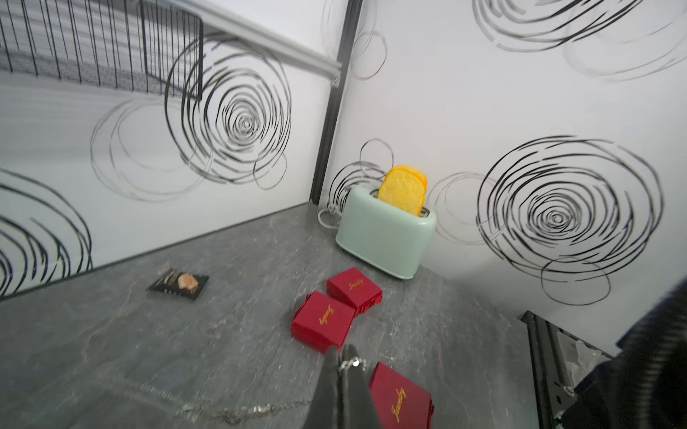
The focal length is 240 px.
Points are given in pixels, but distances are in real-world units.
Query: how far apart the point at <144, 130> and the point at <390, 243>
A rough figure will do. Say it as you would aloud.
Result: Fifty-three centimetres
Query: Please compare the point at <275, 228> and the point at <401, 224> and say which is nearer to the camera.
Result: The point at <401, 224>
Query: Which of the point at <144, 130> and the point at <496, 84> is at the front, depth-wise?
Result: The point at <144, 130>
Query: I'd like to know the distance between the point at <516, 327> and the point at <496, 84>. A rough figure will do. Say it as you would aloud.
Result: Fifty-three centimetres
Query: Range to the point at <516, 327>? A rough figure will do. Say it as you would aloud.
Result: Fifty-seven centimetres
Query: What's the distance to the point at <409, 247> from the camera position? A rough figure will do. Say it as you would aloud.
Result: Fifty-six centimetres
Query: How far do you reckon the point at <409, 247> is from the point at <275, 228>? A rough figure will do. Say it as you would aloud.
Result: Thirty-six centimetres
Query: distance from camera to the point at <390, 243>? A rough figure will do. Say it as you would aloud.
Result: Fifty-eight centimetres
